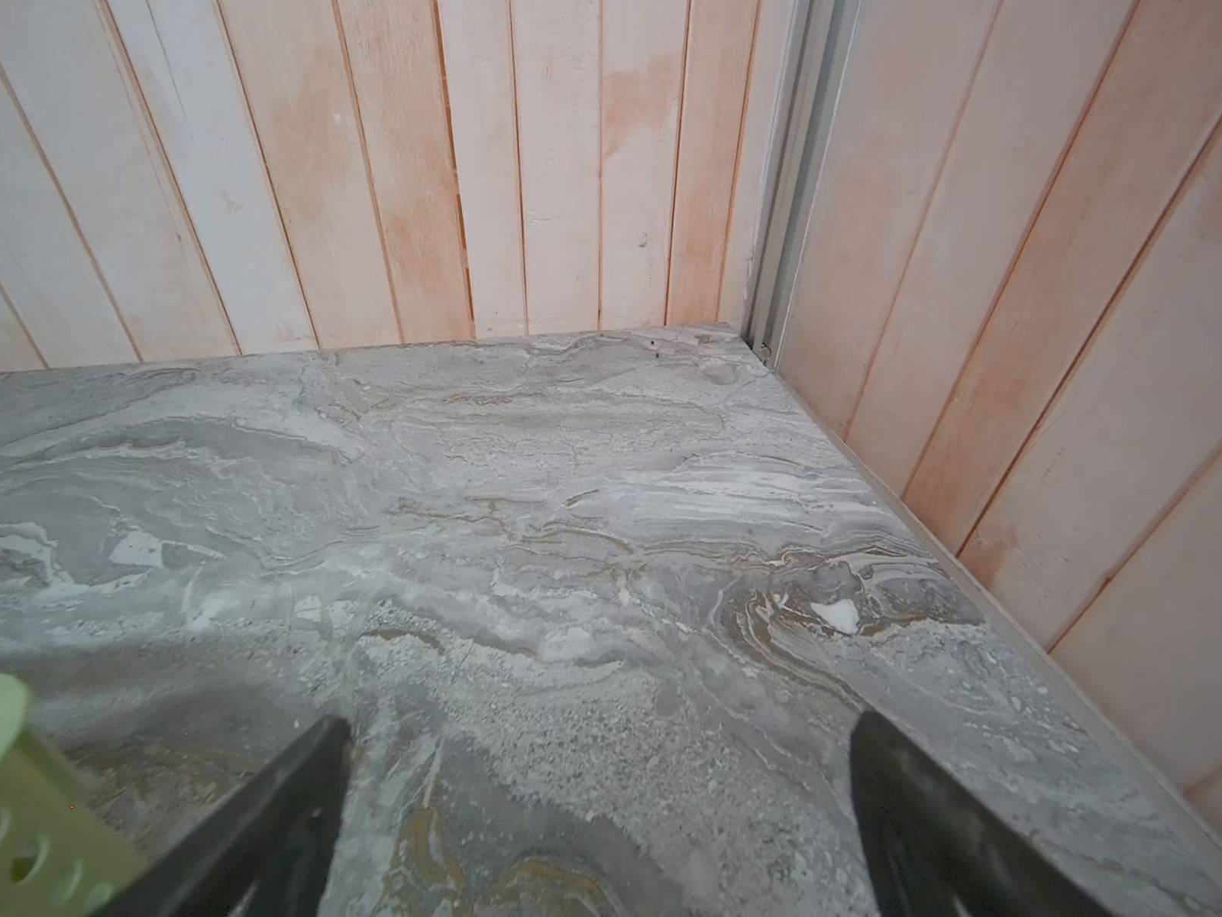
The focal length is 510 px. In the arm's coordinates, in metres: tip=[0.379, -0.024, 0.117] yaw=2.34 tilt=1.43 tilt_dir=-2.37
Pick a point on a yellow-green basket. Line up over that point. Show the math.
Yellow-green basket: pixel (4, 842)
Spot straight below the gripper: below the picture
Error right in the picture ≈ -0.127 m
Error up in the picture ≈ -0.003 m
Picture right, in the arm's axes = (cos(yaw), sin(yaw)) = (cos(2.34), sin(2.34)) = (-0.696, 0.718)
Picture up, in the arm's axes = (-sin(yaw), cos(yaw)) = (-0.718, -0.696)
Move = error right · picture right + error up · picture up = -0.127 · (-0.696, 0.718) + (-0.003) · (-0.718, -0.696) = (0.091, -0.089) m
New position = tip + move = (0.379, -0.024) + (0.091, -0.089) = (0.470, -0.113) m
Length of the move = √(0.091² + (-0.089)²) = 0.127 m
Lined up to begin with (within 0.02 m)? 0.127 ≥ 0.02, so no
